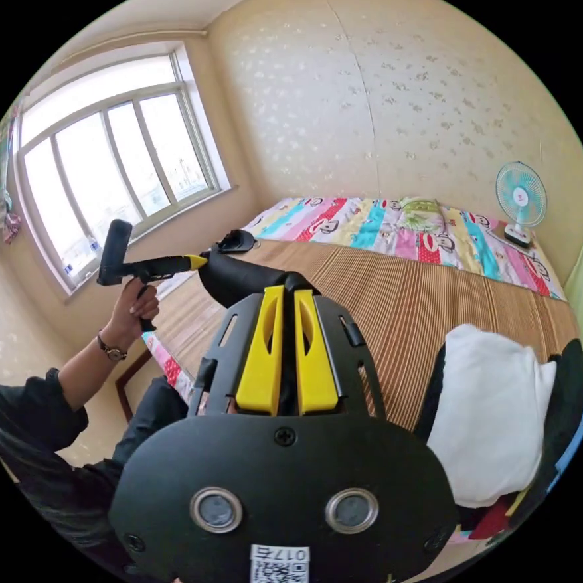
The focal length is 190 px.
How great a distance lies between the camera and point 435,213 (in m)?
0.943

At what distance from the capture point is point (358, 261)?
2.729 feet

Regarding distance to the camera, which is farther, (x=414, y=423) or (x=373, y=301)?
(x=373, y=301)

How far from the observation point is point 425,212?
97.6 centimetres

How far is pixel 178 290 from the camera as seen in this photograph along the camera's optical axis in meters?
1.011

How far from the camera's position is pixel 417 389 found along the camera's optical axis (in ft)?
1.239

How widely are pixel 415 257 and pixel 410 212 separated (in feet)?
1.617

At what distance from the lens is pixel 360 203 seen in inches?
54.05

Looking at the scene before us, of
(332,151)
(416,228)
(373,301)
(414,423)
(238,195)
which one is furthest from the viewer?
(238,195)

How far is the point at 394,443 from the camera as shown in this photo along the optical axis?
40 millimetres

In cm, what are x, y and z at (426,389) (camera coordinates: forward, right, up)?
(37.0, 35.2, -25.1)

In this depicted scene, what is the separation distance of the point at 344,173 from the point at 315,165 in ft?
0.950

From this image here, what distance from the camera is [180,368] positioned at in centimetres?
58.5

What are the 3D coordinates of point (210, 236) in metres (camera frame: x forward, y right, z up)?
(1.814, -0.850, 0.588)

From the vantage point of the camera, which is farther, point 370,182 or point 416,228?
point 370,182

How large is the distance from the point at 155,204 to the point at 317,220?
154.9cm

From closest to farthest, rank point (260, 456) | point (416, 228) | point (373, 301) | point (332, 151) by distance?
point (260, 456) → point (373, 301) → point (416, 228) → point (332, 151)

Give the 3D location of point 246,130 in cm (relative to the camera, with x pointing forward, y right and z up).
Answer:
(151.9, -46.2, 171.7)

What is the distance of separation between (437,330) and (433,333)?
0.073 feet

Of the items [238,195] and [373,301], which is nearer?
[373,301]

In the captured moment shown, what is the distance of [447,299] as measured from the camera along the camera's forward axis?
0.553 meters

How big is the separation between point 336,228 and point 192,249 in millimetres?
1397

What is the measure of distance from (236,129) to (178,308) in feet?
6.596
